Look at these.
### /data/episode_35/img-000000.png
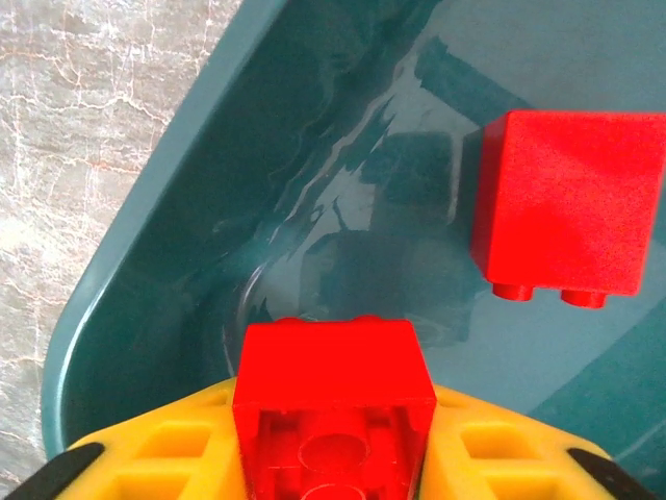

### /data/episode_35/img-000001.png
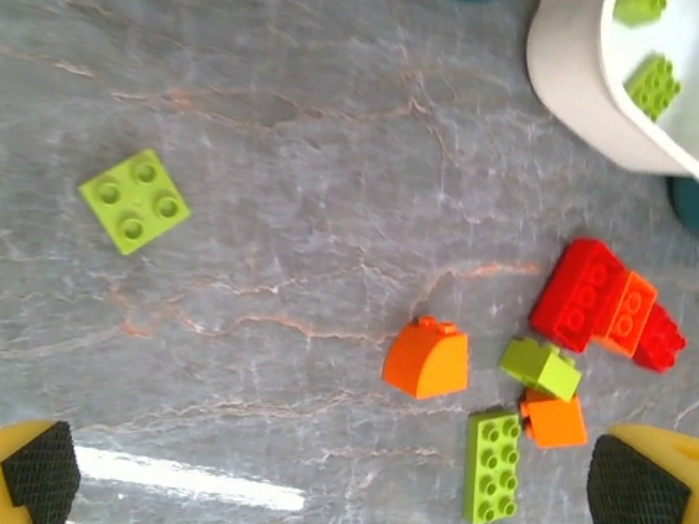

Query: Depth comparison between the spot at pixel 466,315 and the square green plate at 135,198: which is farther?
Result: The spot at pixel 466,315
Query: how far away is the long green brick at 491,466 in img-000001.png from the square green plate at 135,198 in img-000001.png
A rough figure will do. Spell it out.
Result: Twenty-five centimetres
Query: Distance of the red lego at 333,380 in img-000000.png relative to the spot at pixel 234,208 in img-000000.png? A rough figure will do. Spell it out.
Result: Five centimetres
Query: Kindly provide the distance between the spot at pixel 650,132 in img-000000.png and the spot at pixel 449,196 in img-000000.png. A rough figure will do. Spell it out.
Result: Five centimetres
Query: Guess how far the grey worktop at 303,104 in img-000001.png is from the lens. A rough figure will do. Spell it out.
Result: Twenty-seven centimetres
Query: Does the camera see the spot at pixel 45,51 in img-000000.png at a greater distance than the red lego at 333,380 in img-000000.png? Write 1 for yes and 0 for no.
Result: 1
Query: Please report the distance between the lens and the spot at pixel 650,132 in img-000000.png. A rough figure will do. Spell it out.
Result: Eight centimetres
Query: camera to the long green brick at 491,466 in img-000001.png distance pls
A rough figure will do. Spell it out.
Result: Thirty-five centimetres
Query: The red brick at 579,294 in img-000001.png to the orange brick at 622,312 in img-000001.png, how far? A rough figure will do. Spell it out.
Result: Four centimetres
